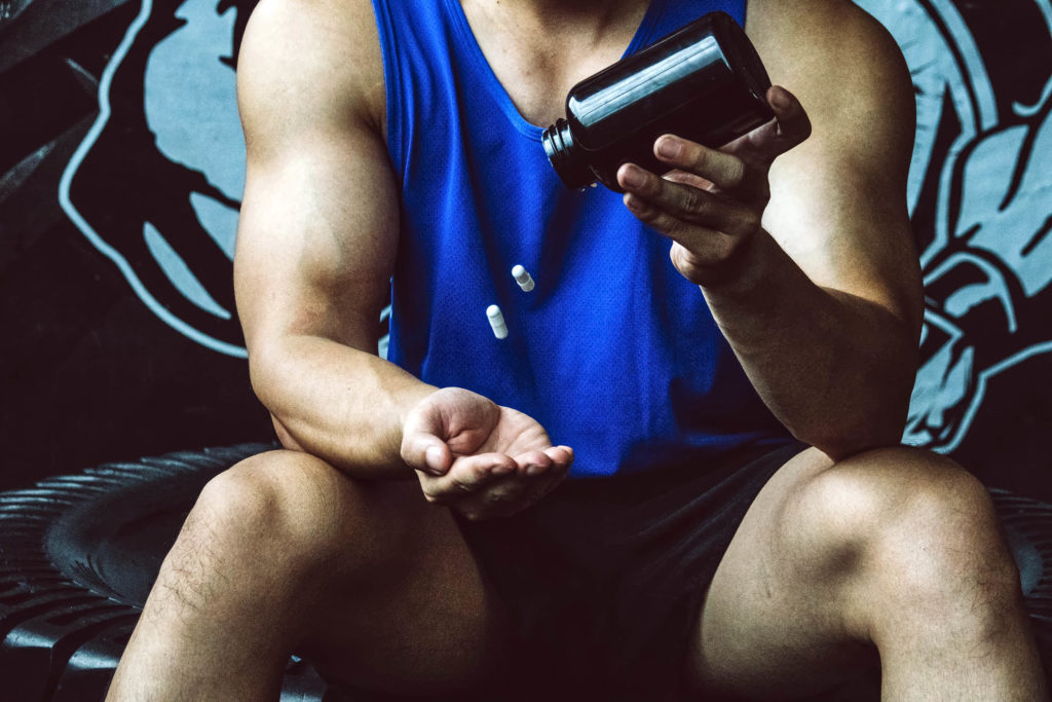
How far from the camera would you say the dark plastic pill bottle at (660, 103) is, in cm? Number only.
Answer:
94.1
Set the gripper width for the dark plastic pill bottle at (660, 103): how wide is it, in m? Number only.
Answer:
0.068
